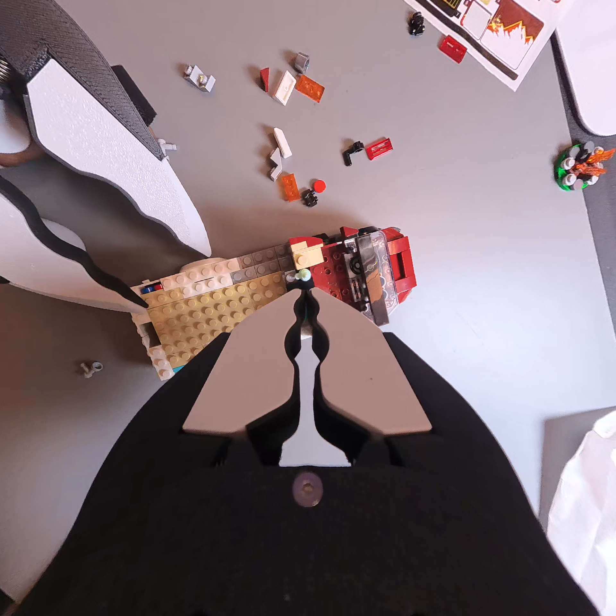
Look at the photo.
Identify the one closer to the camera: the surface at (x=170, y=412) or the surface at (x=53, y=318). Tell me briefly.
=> The surface at (x=170, y=412) is closest.
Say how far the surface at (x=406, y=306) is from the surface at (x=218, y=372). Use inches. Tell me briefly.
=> About 6.5 inches.
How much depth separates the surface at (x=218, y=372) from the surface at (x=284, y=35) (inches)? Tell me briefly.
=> The surface at (x=284, y=35) sits 3.1 inches further back.
